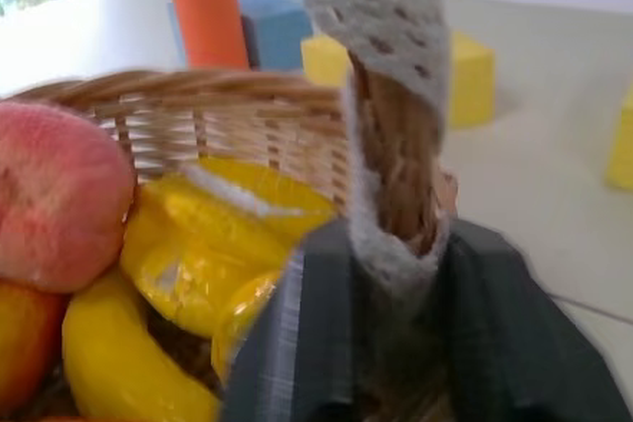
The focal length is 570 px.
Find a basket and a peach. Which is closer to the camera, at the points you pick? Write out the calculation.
Basket: pixel (280, 122), depth ≈ 24.4 cm
Peach: pixel (35, 181), depth ≈ 18.9 cm
Compare the depths: 18.9 < 24.4
Closer to the camera: peach
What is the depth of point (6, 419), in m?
0.190
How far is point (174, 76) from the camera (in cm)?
23.2
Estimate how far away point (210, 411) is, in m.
0.159
